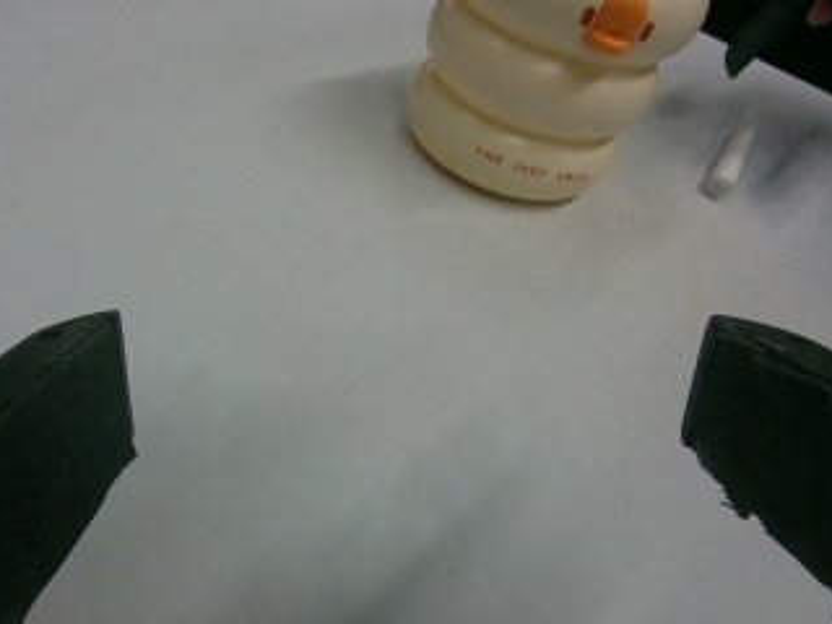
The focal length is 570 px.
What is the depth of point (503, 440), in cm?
17.1
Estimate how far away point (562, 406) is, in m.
0.185
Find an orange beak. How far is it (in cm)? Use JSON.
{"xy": [614, 24], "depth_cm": 19.0}
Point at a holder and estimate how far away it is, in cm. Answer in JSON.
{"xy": [544, 89], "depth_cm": 21.2}
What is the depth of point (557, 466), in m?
0.169
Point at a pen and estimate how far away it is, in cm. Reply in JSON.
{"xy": [734, 159], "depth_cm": 31.6}
